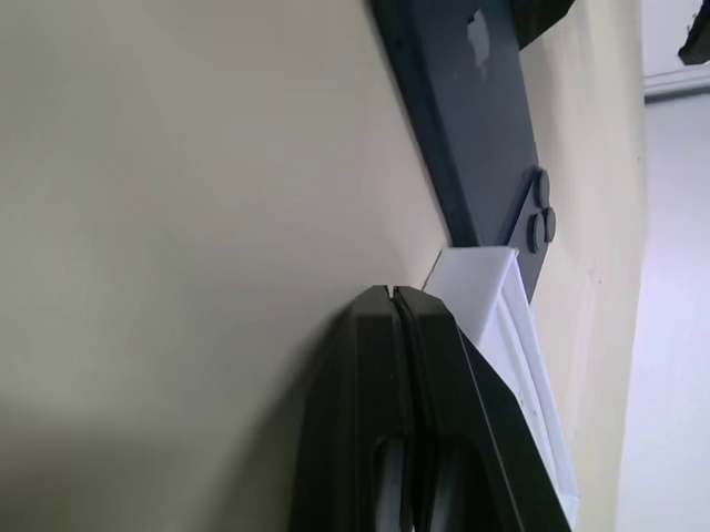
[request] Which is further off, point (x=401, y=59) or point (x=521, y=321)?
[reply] point (x=521, y=321)
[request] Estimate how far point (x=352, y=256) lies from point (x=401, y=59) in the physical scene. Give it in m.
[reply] 0.052
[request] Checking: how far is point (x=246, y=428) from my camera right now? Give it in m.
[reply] 0.074
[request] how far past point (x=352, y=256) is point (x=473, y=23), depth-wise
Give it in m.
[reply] 0.028
